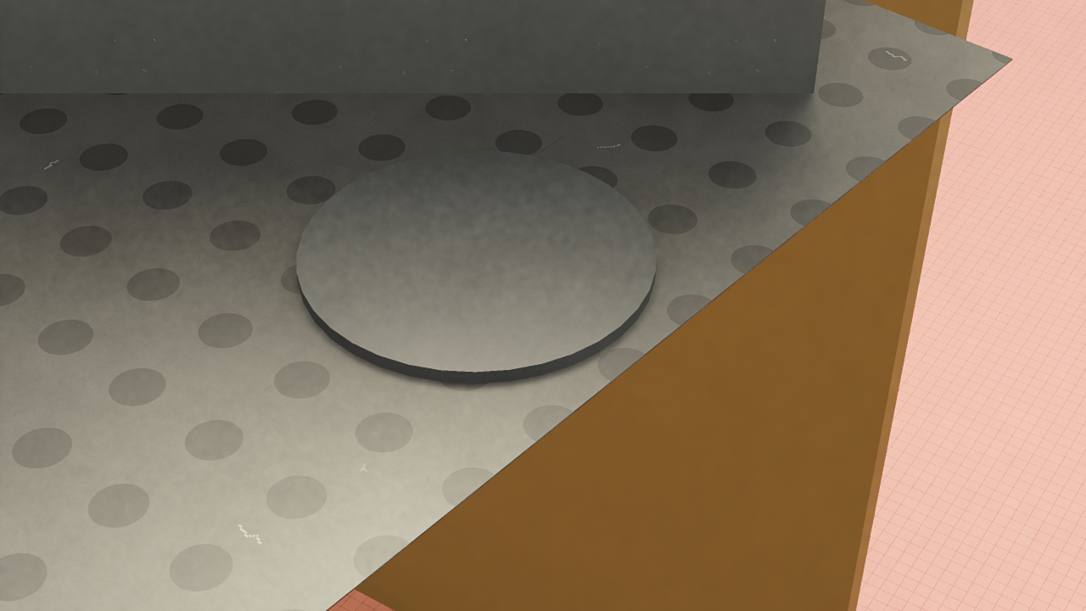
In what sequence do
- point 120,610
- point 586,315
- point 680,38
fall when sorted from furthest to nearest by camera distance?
point 680,38
point 586,315
point 120,610

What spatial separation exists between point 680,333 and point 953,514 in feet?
2.06

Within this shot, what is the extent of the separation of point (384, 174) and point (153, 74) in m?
0.09

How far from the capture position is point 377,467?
42.0cm

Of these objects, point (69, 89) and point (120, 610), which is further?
point (69, 89)

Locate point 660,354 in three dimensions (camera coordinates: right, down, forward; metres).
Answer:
(0.083, 0.034, 1.207)

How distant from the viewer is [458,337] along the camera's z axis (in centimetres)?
45.1

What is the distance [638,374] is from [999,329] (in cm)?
81.7

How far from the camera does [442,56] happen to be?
54.2 cm

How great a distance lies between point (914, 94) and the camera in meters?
0.55

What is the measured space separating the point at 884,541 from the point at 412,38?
1231 millimetres

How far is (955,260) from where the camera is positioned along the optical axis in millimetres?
2014

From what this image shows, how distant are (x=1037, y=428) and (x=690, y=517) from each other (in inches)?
25.71

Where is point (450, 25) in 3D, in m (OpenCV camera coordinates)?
(-0.029, -0.088, 0.535)

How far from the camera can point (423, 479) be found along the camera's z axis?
41.7 cm

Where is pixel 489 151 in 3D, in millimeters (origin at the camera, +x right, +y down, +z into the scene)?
(-16, -47, 518)

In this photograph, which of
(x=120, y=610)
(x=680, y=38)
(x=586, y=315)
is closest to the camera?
(x=120, y=610)

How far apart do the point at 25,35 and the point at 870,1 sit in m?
0.55

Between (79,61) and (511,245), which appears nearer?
(511,245)

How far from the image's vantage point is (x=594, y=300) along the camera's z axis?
464 mm

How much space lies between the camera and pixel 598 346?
45.2 cm

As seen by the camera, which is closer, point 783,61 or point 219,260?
point 219,260

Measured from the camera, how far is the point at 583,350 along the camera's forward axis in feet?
1.47
